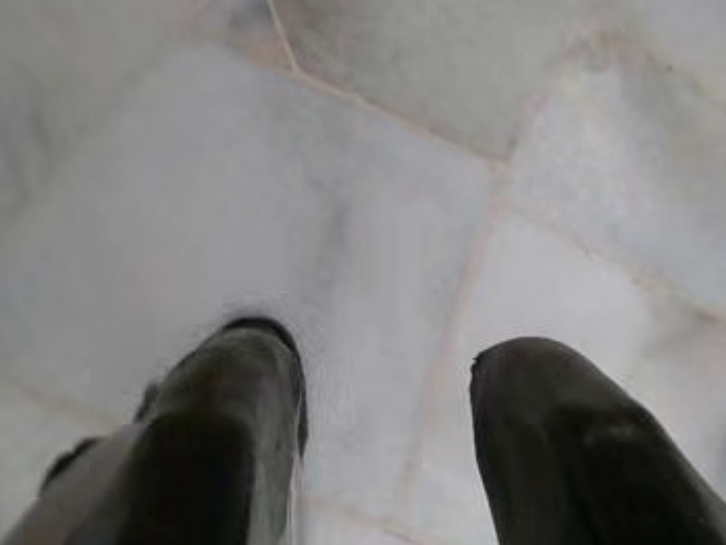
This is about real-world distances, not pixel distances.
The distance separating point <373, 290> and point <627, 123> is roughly 24 centimetres.
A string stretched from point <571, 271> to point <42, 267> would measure 40 centimetres.
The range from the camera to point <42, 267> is 63 centimetres.
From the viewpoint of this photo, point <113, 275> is 63 centimetres away.
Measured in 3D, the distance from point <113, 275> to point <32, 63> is 17 centimetres.
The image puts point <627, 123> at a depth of 66 centimetres.
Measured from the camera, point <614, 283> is 66 centimetres away.
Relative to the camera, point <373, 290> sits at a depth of 64 centimetres.
